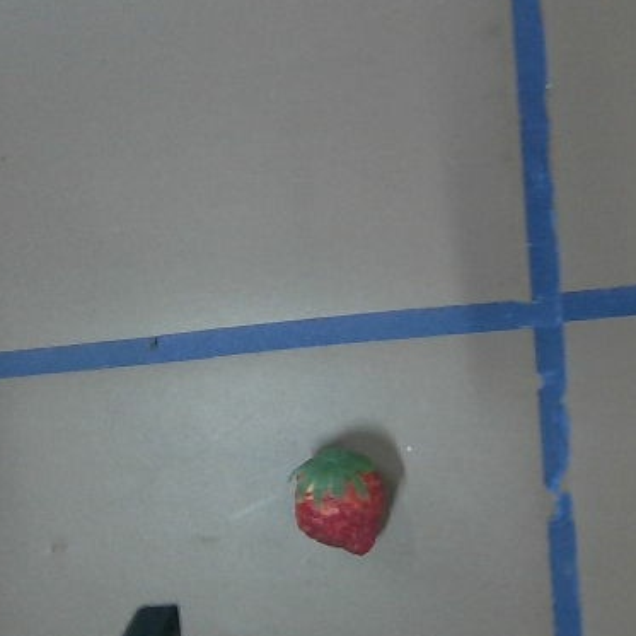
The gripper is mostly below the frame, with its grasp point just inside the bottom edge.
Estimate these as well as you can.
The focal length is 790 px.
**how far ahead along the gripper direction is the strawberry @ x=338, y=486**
approximately 10.3 cm

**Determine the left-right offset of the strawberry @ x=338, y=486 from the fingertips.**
1.9 cm left

